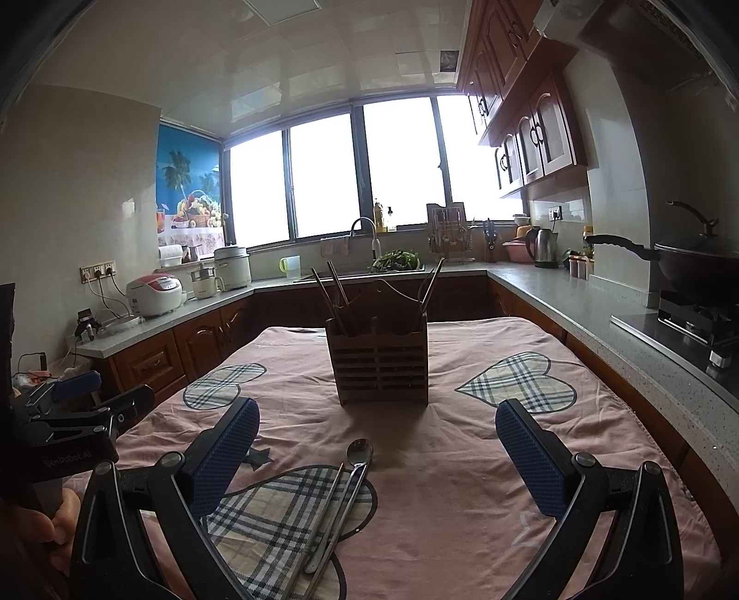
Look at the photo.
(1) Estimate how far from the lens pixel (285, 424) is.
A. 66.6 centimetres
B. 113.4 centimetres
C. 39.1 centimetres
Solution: C.
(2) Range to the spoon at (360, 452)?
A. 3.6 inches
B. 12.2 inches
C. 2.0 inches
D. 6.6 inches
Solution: B.
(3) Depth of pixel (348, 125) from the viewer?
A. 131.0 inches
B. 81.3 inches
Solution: B.
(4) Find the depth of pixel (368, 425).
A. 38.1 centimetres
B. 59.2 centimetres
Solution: A.
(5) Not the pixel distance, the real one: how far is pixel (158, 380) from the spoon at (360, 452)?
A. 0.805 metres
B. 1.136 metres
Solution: B.
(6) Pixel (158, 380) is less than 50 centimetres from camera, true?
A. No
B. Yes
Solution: A.
